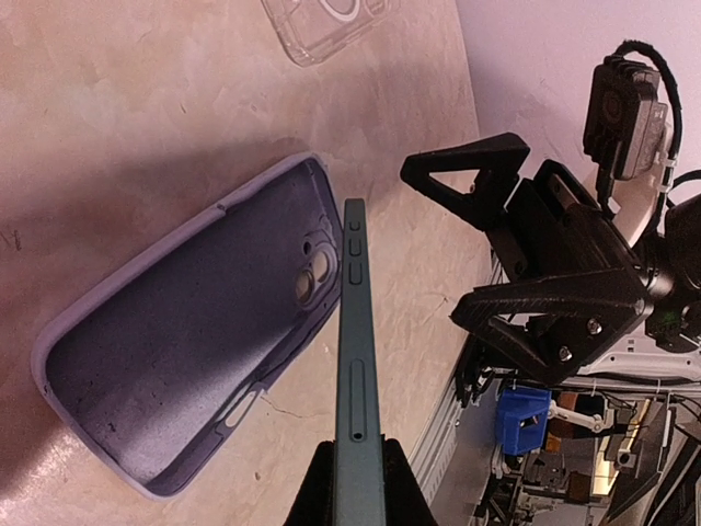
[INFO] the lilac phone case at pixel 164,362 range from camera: 5 in
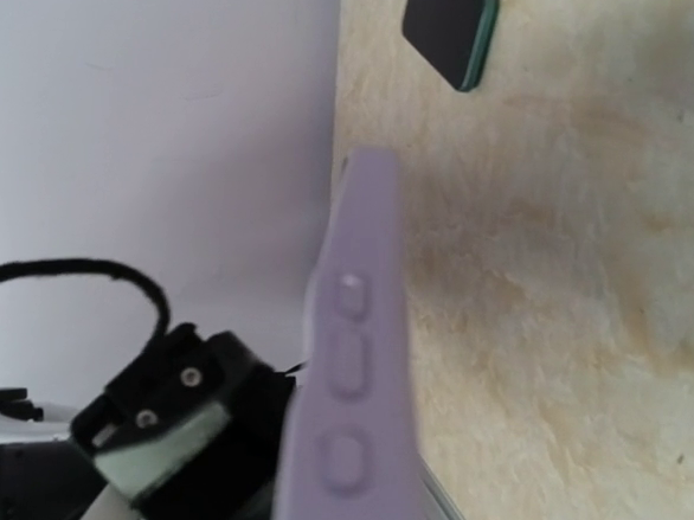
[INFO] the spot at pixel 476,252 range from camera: 16 in
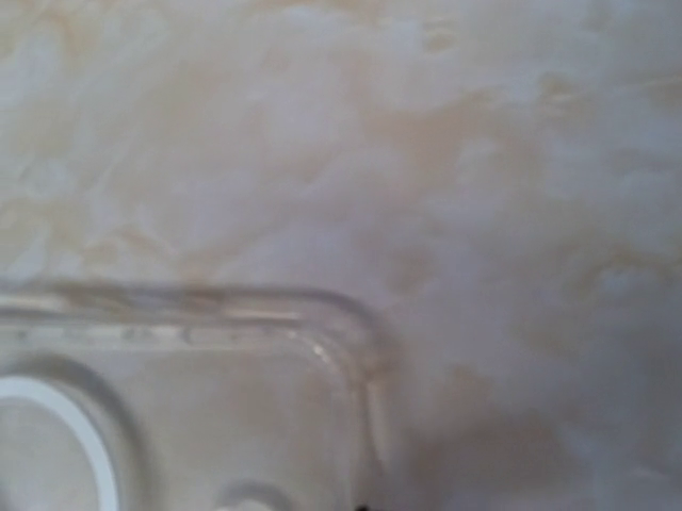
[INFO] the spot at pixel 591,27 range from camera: 4 in
